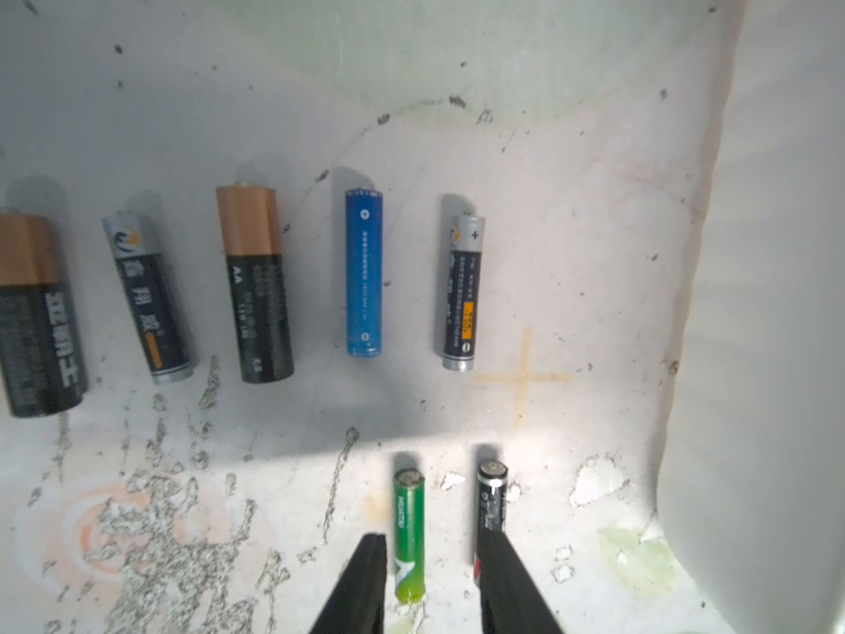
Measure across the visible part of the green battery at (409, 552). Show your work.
Actual span: about 4.4 cm
Endpoints: (409, 469), (409, 603)
Span in pixels = 603 - 469 = 134 px
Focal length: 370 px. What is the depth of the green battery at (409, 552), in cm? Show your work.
Depth = focal length * actual span / span in pixels = 370 * 4.4 / 134 = 12.1 cm
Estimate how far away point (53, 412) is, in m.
0.10
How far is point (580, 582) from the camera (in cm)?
14.3
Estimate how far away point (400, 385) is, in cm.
11.8
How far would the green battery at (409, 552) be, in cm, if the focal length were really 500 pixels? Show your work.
Depth = focal length * actual span / span in pixels = 500 * 4.4 / 134 = 16.4 cm
